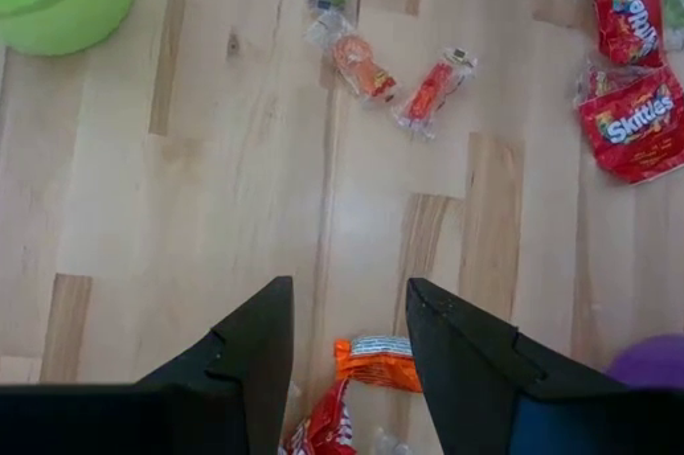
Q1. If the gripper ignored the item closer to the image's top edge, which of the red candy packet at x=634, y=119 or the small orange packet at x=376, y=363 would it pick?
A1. The small orange packet.

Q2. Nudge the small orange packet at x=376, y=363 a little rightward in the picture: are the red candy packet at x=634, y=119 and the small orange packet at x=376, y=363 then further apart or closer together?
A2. Closer together.

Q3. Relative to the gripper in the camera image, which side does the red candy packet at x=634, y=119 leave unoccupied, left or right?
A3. Left.

